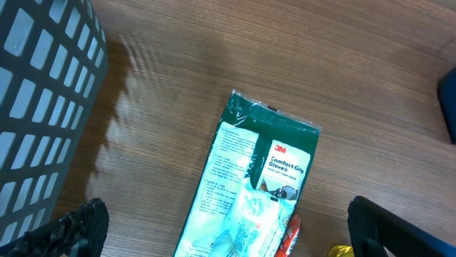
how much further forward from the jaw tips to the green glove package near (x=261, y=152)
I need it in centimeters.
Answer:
18.6 cm
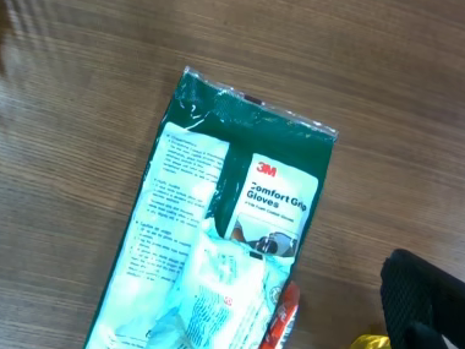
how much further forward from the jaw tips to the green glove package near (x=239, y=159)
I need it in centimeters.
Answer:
19.3 cm
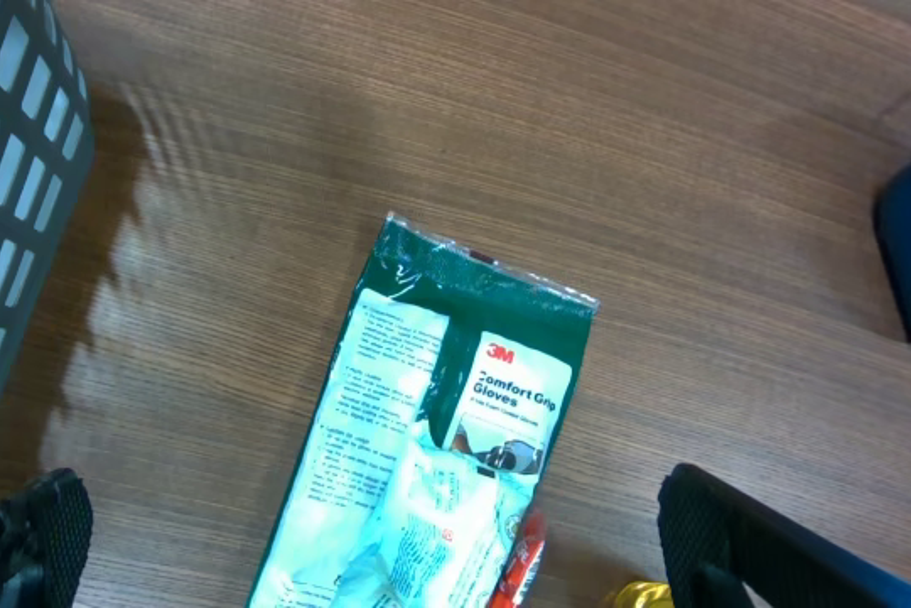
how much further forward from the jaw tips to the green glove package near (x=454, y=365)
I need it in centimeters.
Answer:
18.4 cm
